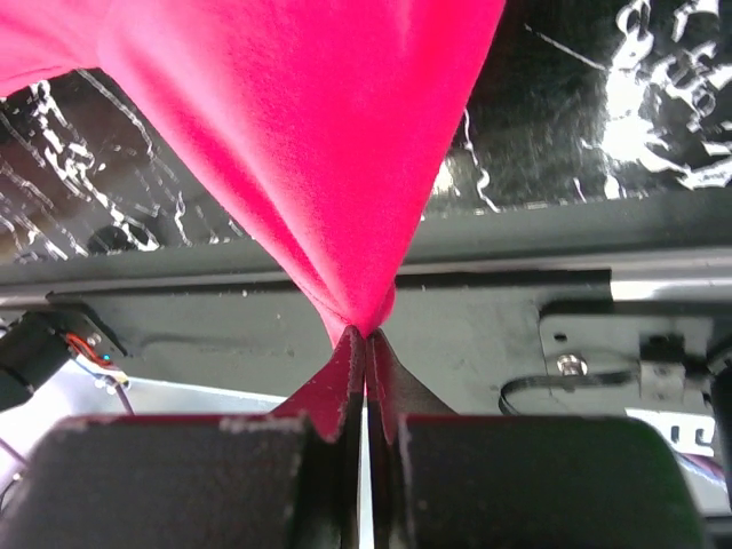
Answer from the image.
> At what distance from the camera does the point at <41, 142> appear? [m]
0.287 m from the camera.
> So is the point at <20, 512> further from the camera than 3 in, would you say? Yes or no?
no
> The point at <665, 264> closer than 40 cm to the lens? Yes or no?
yes
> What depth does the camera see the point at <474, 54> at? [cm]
Approximately 14.2 cm.
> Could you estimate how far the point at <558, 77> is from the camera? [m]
I'd say 0.153 m.
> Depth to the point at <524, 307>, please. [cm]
Depth: 22.5 cm.
